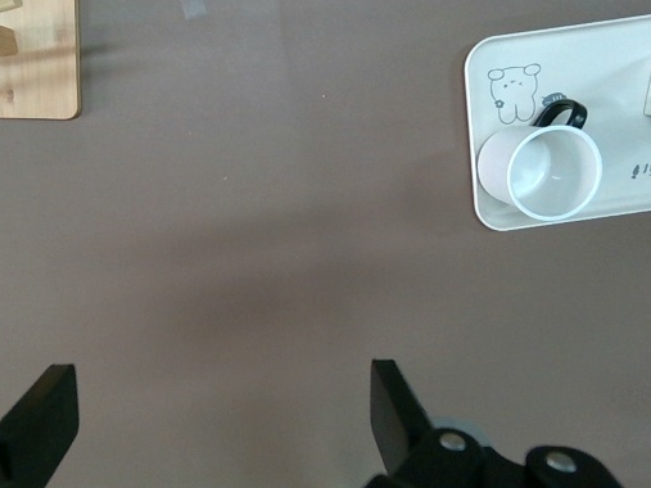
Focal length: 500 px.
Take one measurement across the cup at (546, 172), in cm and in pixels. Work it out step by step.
Actual span ≈ 10.3 cm
Edge pixels: (522, 126), (569, 216)
Span in pixels = sqrt((569 - 522)^2 + (216 - 126)^2) = 102 px
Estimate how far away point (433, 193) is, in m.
0.572
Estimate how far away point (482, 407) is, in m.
0.611
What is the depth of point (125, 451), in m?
0.615
